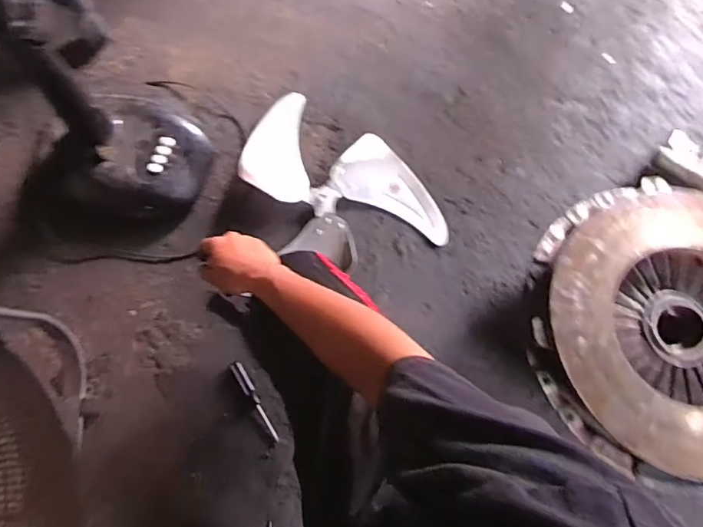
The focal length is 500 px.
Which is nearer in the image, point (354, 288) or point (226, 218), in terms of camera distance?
point (354, 288)

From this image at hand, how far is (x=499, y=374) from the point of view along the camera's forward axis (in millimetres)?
866

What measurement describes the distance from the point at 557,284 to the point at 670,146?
419 millimetres

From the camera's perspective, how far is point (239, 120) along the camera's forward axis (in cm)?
95.0

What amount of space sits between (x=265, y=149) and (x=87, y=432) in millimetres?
570

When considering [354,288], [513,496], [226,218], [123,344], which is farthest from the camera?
[226,218]

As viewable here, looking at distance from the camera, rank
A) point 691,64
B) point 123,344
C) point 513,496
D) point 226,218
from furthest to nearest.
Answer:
point 691,64
point 226,218
point 123,344
point 513,496

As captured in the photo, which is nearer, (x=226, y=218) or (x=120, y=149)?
(x=120, y=149)

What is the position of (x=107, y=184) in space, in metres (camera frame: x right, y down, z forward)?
(-0.425, -0.138, 0.846)

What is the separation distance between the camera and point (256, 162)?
0.911 meters

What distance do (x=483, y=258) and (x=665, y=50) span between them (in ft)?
1.963

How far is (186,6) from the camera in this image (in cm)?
100.4

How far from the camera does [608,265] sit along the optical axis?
2.597 feet

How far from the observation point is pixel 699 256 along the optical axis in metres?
0.833

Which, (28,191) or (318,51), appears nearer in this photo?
(28,191)

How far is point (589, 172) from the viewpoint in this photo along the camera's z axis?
97.4 centimetres

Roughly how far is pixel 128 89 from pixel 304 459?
0.740 metres

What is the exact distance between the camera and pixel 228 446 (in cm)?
81.1

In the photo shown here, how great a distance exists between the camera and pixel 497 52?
3.404 feet

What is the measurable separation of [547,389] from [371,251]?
14.05 inches

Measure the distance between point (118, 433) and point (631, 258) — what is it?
0.854 m

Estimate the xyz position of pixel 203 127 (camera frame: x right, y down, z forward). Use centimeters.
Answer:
(-28.1, -25.7, 93.5)

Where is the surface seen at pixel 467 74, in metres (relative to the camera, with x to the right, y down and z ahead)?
(0.228, -0.374, 1.013)
